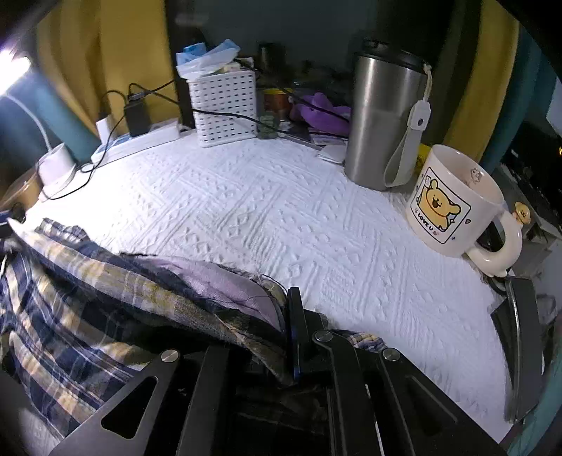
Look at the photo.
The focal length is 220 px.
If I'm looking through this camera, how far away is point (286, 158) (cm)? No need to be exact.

28 centimeters

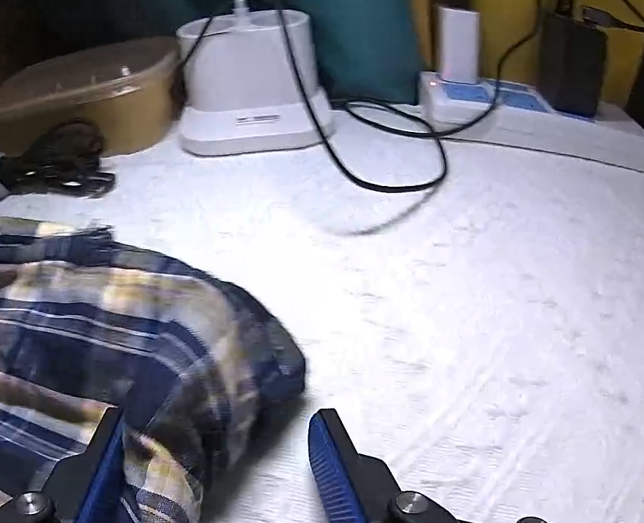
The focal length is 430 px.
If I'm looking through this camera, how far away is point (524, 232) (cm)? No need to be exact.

21 centimeters

